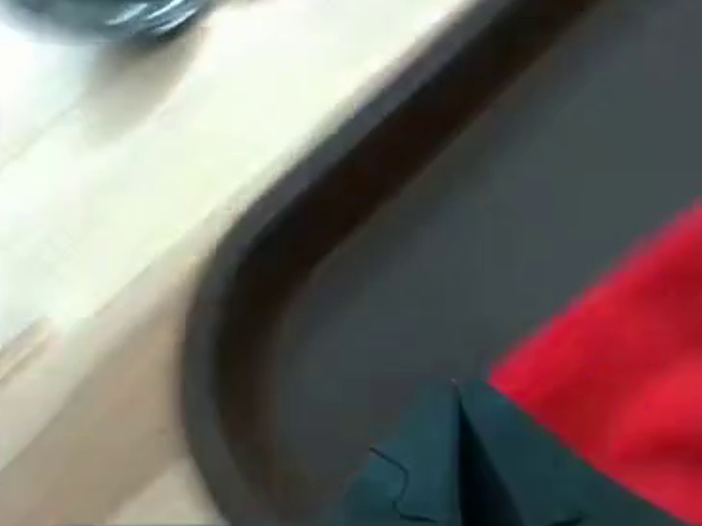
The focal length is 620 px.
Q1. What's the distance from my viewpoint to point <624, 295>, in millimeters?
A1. around 179 mm

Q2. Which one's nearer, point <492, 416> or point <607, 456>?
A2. point <492, 416>

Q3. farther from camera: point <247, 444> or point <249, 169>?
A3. point <249, 169>

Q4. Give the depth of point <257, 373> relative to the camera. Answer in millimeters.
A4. around 199 mm

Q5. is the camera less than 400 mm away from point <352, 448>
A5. yes

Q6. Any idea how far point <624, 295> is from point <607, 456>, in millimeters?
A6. around 48 mm

